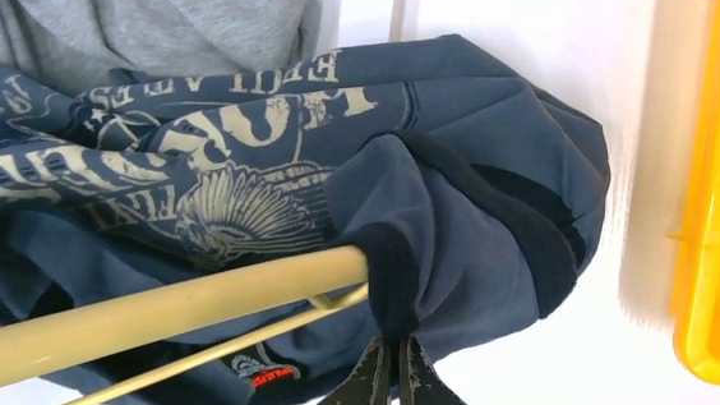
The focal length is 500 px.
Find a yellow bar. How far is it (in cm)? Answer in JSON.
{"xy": [44, 345], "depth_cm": 10.2}
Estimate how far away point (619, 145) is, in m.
0.275
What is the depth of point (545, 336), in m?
0.297
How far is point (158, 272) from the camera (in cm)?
24.9
